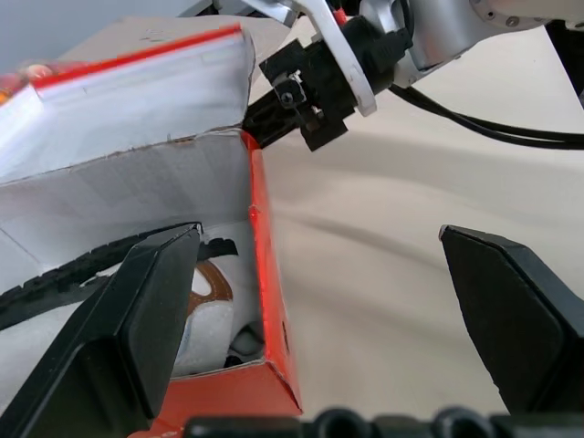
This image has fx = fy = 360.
So how far is pixel column 259, row 203 from the orange wall seen at column 269, row 311? Answer: I'd say 0.066 metres.
in the picture how much farther away pixel column 183, row 91 is than pixel column 344, row 76 Answer: Something like 0.050 metres.
What's the camera's distance to the orange wall seen at column 269, row 311? Answer: Its depth is about 0.131 metres.
pixel column 453, row 264 vs pixel column 259, row 203, which is further away Answer: I think pixel column 259, row 203.
closer to camera: pixel column 320, row 47 or pixel column 253, row 146? Answer: Closer: pixel column 320, row 47
I'd like the distance from the camera to pixel column 213, row 62. Answer: Depth: 0.235 metres.
